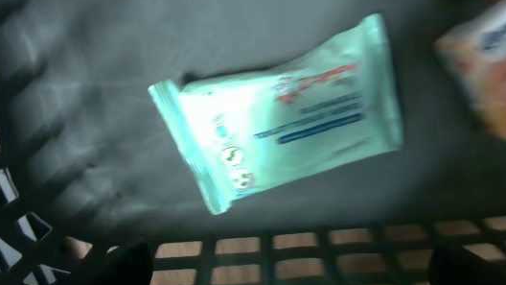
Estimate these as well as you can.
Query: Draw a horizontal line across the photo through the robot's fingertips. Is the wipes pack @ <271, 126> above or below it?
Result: In the photo, the wipes pack @ <271, 126> is above the robot's fingertips.
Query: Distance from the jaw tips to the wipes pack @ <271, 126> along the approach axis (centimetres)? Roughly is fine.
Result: Ignoring sideways offset, the wipes pack @ <271, 126> is ahead of the fingertips along the gripper's axis by 9 cm.
